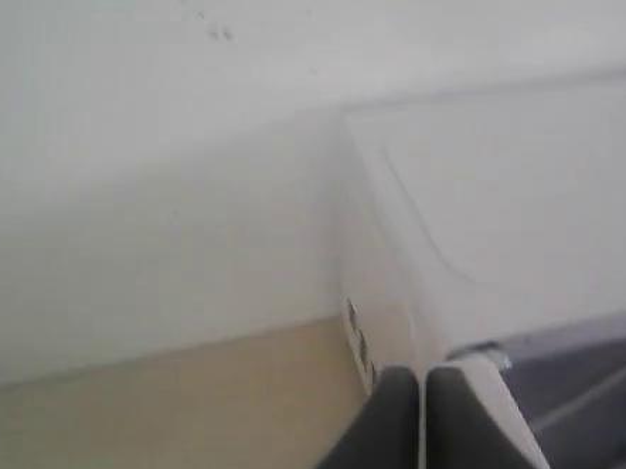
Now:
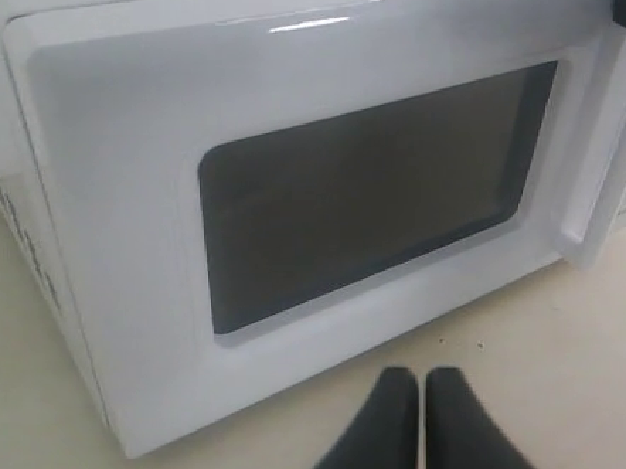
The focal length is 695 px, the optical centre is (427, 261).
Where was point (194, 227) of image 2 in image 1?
hidden
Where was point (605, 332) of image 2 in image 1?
out of view
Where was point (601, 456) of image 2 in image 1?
out of view
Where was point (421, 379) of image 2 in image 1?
on the gripper
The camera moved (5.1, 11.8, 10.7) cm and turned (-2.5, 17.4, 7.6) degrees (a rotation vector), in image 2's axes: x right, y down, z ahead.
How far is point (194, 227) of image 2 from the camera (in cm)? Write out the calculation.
Match in image 1: hidden, so can't triangulate
Depth ≈ 30.5 cm
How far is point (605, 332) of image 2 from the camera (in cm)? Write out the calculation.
Match in image 1: out of view, so can't triangulate
Depth ≈ 52.6 cm
